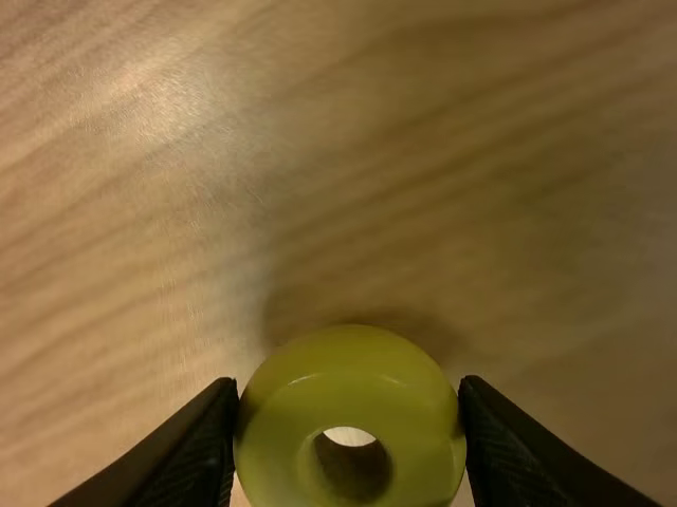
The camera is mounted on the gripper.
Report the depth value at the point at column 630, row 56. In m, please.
0.087
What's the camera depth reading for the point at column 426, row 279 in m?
0.100
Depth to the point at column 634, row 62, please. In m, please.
0.087
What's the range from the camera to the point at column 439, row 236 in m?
0.098
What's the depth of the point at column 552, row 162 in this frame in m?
0.093
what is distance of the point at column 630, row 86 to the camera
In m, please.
0.088
